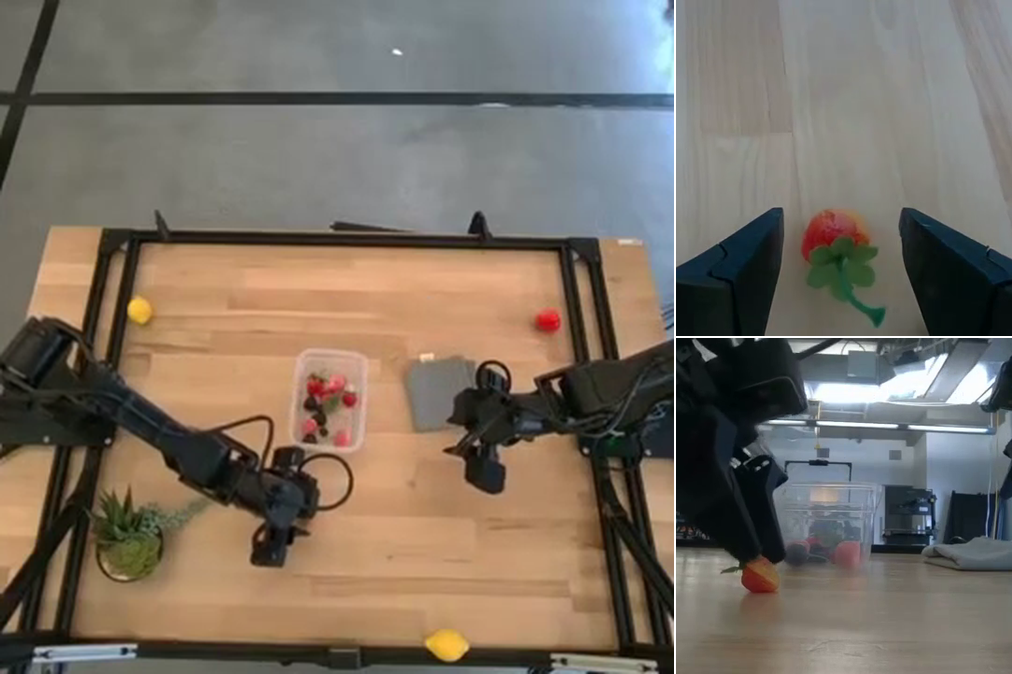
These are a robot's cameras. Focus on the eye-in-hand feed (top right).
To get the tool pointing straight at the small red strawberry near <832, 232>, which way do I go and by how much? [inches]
It needs 0.0 inches to the left and 0.2 inches down.
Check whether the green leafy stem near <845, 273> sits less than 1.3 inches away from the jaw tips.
Yep
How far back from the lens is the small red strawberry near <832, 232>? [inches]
The depth is 4.5 inches.
